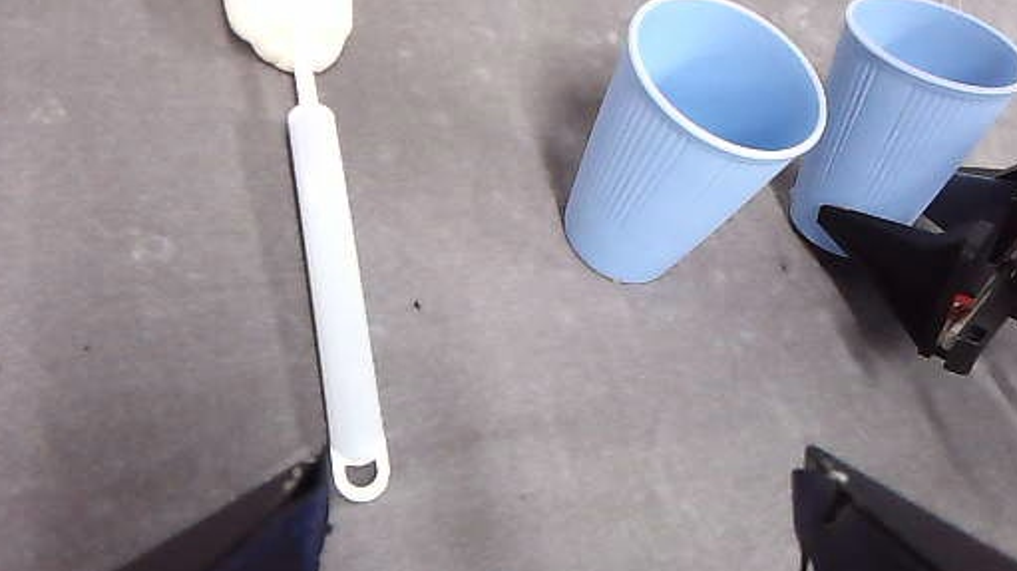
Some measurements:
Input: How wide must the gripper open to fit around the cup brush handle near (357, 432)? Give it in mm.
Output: Approximately 18 mm.
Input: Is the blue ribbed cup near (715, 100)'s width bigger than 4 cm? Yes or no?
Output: Yes.
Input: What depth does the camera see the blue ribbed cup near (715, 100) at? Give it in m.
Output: Approximately 0.393 m.
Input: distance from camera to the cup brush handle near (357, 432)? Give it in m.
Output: Approximately 0.313 m.
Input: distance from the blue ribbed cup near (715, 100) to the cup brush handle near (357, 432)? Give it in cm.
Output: Approximately 20.7 cm.
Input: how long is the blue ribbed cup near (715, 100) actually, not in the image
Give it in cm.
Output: Approximately 11.7 cm.
